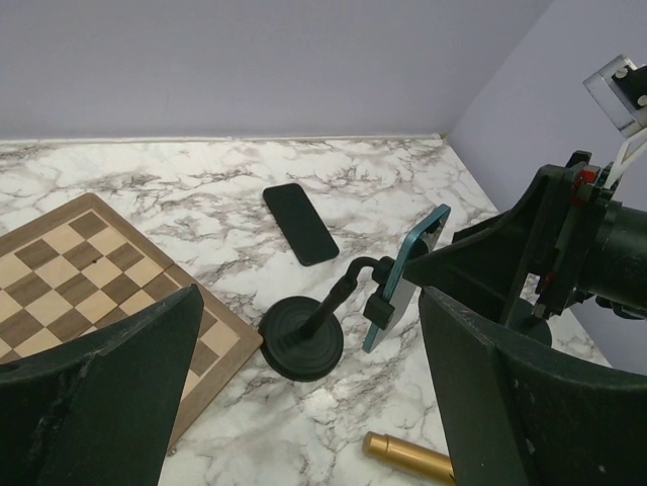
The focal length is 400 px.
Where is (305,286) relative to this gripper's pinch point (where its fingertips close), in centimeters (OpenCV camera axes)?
(-2.3, 3.5, 41.5)

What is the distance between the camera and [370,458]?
46.3 centimetres

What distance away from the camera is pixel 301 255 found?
0.59 meters

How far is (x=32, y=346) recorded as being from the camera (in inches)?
14.79

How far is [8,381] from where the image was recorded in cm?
6.5

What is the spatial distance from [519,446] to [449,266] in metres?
0.19

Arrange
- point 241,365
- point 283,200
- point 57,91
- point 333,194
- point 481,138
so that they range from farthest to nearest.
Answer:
point 481,138 > point 333,194 > point 283,200 > point 57,91 > point 241,365

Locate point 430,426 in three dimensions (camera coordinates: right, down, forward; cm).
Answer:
(13.6, 23.3, 51.4)

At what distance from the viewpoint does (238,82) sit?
1.980 feet

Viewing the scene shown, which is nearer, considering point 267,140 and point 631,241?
point 631,241

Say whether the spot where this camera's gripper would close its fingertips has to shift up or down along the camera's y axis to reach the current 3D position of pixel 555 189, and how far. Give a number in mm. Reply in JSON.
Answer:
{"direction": "up", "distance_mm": 48}

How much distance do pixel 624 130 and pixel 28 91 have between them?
61.1cm

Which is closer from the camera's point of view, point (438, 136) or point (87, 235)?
point (87, 235)

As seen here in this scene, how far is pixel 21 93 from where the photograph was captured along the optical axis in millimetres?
484

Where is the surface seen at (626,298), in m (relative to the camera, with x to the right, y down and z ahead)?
(0.174, 0.029, 0.227)

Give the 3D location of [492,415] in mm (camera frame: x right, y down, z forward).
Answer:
(36, 36, 85)

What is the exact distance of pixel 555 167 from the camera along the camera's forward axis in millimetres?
204

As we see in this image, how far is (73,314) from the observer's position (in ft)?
1.33

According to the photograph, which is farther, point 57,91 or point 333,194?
point 333,194

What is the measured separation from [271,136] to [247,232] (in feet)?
0.75

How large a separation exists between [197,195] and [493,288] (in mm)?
460

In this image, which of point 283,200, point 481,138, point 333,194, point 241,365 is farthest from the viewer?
point 481,138

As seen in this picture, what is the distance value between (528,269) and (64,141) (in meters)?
0.60

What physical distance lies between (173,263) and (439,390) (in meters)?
0.42

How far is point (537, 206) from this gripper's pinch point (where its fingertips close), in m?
0.14

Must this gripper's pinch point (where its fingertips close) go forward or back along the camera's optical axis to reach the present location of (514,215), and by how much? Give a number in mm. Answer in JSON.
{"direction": "forward", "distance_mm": 72}

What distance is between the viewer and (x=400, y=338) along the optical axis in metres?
0.57
